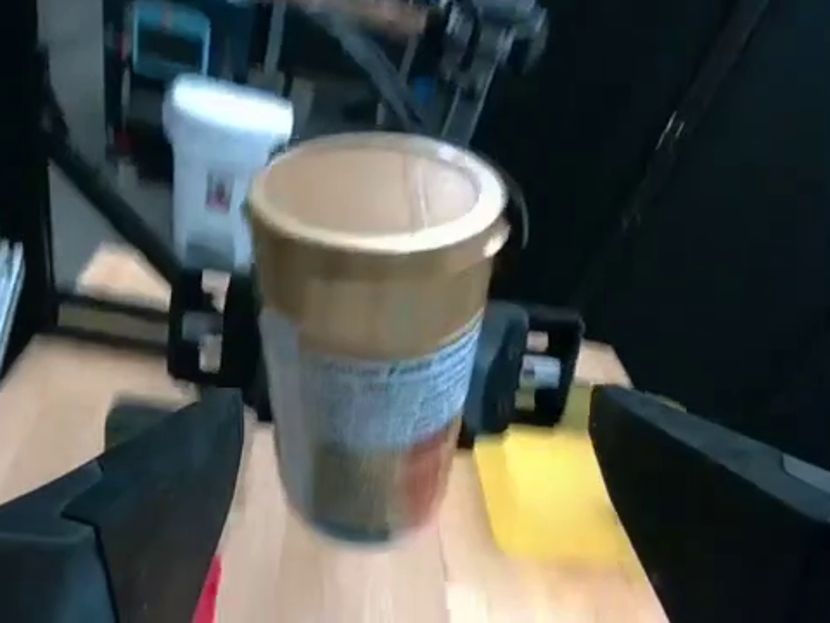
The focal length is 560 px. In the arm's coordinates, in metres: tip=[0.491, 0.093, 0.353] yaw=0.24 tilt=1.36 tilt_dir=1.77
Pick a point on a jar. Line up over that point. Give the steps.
Jar: pixel (372, 348)
Going straight down, the gripper lands: below the picture
Gap right in the picture ≈ -0.007 m
Gap up in the picture ≈ 0.023 m
Picture right, in the arm's axes = (cos(yaw), sin(yaw)) = (cos(0.24), sin(0.24)) = (0.971, 0.238)
Picture up, in the arm's axes = (-sin(yaw), cos(yaw)) = (-0.238, 0.971)
Move = gap right × picture right + gap up × picture up = -0.007 × (0.971, 0.238) + 0.023 × (-0.238, 0.971) = (-0.012, 0.021) m
Goal = tip + move = (0.491, 0.093) + (-0.012, 0.021) = (0.479, 0.114) m
Distance to move = √((-0.012)² + 0.021²) = 0.024 m
Lined up before the move (within 0.02 m)? 0.024 ≥ 0.02, so no
